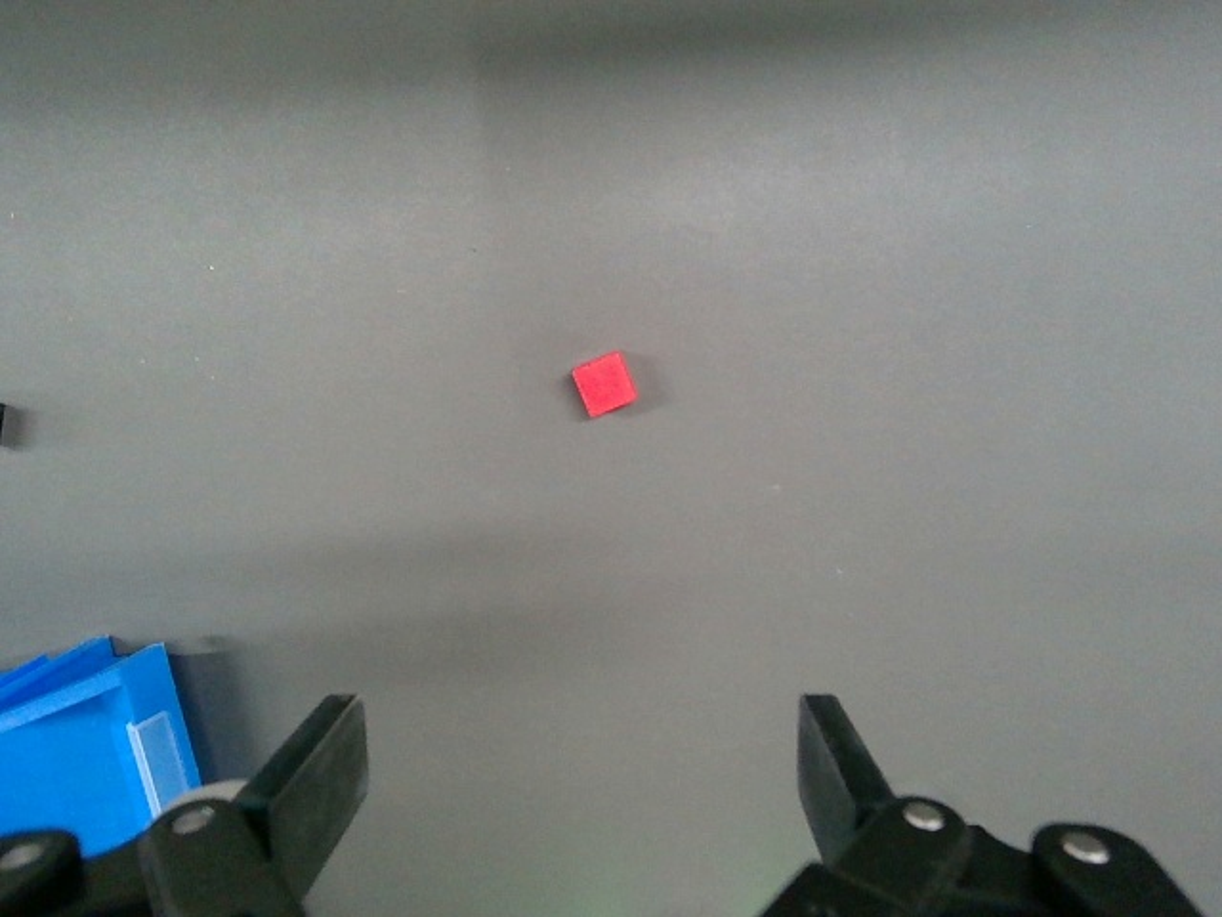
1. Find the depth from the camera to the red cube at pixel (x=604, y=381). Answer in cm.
About 54.7 centimetres.
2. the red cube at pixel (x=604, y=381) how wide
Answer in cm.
About 3.8 centimetres.
